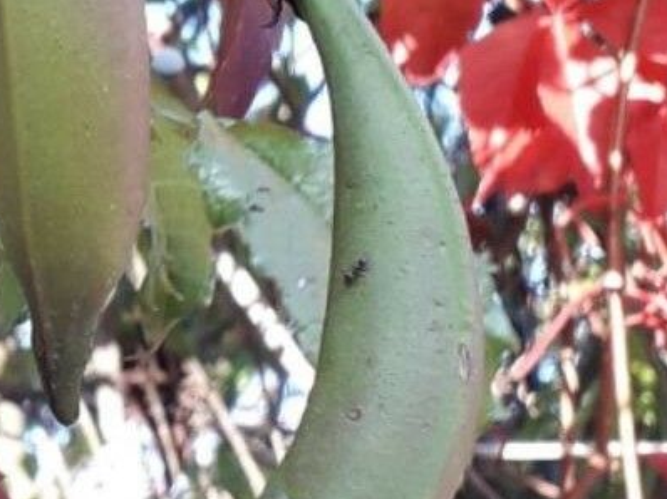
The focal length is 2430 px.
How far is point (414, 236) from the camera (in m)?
0.258
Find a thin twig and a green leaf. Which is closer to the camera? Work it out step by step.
Thin twig: at (620, 332), depth ≈ 62.2 cm
Green leaf: at (272, 213), depth ≈ 39.9 cm
Depths: 39.9 < 62.2
Answer: green leaf
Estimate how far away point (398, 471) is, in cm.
25.0
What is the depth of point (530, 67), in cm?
65.0
